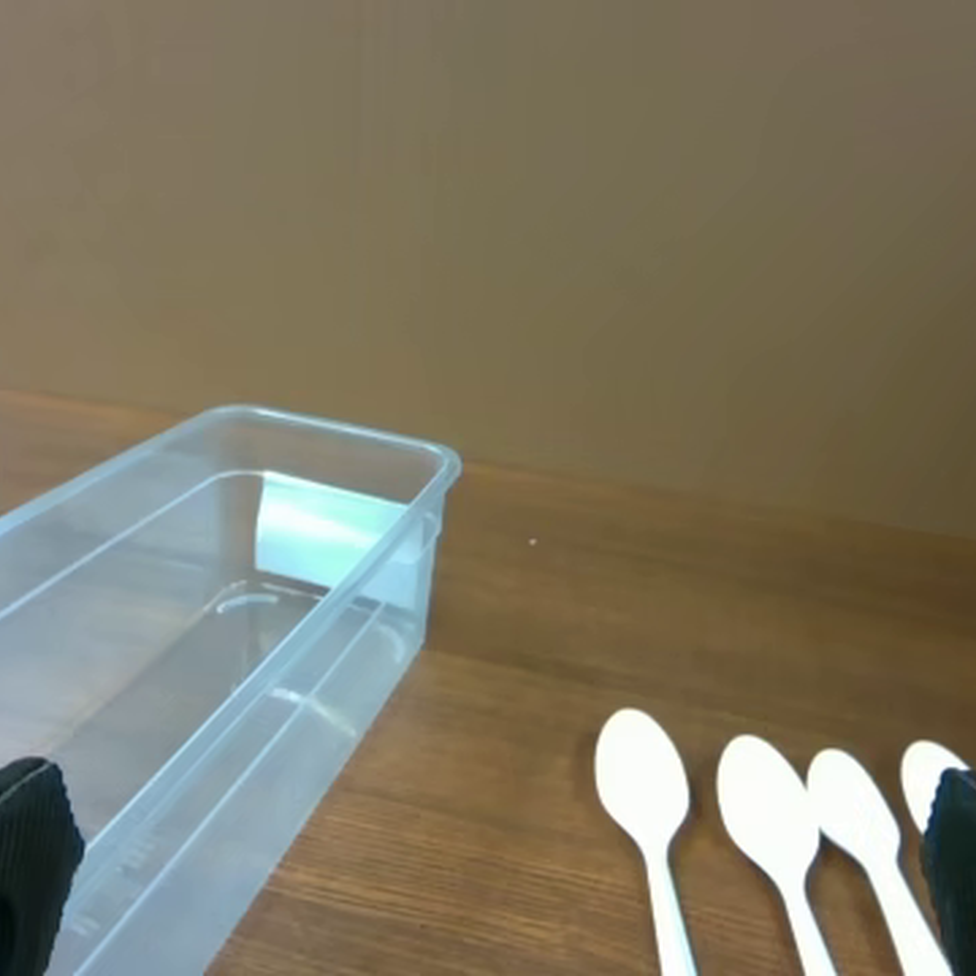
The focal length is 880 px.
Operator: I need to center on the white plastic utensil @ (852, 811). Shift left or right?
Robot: right
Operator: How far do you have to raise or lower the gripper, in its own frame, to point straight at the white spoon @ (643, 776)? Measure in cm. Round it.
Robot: down: 19 cm
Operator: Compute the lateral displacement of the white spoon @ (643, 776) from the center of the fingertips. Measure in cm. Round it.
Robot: right: 6 cm
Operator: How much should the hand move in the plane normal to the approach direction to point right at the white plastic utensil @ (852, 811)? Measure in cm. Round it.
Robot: right: 14 cm / down: 19 cm
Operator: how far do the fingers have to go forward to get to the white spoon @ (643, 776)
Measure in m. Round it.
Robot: 0.20 m
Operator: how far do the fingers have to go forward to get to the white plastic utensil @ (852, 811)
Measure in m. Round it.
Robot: 0.19 m
